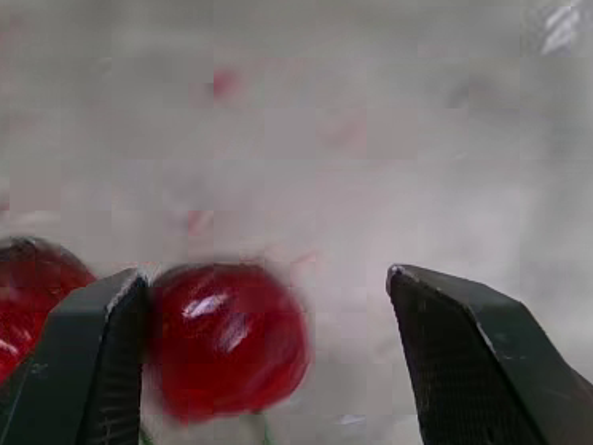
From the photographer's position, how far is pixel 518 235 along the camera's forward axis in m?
0.126

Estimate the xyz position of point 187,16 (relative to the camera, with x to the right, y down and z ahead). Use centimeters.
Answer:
(-2.0, -3.7, 11.1)

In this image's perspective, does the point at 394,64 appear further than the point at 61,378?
Yes

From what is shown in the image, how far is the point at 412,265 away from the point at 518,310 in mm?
41

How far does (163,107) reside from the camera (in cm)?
11.2

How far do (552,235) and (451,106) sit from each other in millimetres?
32

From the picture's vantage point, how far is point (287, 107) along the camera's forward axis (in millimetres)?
116

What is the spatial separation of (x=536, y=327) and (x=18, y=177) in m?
0.086

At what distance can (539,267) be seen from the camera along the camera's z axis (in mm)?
127

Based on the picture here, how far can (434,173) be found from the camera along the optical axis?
0.402 ft

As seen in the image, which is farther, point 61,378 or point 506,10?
point 506,10

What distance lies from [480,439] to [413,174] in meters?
0.058

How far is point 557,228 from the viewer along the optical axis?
0.127 m

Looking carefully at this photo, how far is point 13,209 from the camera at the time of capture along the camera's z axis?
10.8 centimetres

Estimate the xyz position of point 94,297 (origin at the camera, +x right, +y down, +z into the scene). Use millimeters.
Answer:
(-30, 11, 91)

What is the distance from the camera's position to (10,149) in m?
0.107

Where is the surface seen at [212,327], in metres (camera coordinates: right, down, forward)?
(-0.014, 0.018, 0.104)

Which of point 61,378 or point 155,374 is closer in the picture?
point 61,378

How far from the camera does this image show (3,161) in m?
0.107

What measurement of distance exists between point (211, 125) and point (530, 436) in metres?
0.074

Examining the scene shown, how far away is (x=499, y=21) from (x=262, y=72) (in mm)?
45
